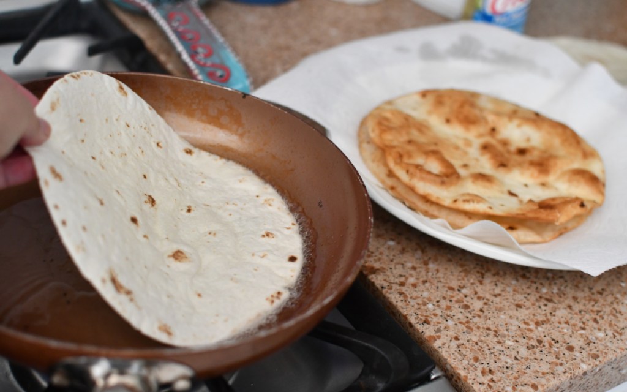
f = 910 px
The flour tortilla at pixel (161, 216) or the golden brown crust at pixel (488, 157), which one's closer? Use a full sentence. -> Depth-wise, of the golden brown crust at pixel (488, 157) and the flour tortilla at pixel (161, 216), the nearer is the flour tortilla.
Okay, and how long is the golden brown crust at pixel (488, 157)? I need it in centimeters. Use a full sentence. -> The longest visible dimension of the golden brown crust at pixel (488, 157) is 18.6 centimeters.
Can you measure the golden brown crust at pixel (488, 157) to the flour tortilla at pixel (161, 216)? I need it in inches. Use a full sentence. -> Measured in 3D, the distance from the golden brown crust at pixel (488, 157) to the flour tortilla at pixel (161, 216) is 10.3 inches.
